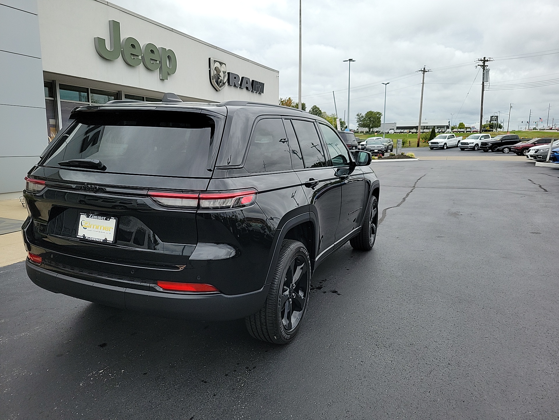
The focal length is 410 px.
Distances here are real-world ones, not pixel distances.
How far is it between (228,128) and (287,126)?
929 millimetres

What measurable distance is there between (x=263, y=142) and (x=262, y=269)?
954mm

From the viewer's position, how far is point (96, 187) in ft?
8.34

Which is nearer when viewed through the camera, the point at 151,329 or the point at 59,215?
the point at 59,215

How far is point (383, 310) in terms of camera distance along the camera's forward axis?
384cm

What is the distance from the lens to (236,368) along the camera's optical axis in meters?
2.83

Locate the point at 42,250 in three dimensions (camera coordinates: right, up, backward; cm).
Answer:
(-167, -29, -287)

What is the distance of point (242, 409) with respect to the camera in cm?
240

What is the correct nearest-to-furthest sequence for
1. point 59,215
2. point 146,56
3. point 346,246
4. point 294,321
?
point 59,215
point 294,321
point 346,246
point 146,56

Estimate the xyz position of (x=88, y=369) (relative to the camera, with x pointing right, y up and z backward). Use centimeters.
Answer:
(-132, -110, -280)

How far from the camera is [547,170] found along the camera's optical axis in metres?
20.5

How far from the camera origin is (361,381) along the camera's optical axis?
2688 millimetres

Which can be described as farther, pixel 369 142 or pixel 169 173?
pixel 369 142

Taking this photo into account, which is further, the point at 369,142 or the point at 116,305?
the point at 369,142

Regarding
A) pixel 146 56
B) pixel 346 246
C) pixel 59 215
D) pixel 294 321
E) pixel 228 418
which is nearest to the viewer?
pixel 228 418

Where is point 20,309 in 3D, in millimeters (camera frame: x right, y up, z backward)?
(-2411, -927, -3781)

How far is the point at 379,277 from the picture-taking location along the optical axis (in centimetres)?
477

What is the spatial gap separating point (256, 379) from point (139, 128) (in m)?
1.84

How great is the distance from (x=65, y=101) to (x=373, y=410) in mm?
15141

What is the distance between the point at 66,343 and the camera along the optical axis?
10.3 feet

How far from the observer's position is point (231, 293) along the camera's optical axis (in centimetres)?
257

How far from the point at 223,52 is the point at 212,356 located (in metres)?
19.5

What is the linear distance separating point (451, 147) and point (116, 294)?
2280 inches
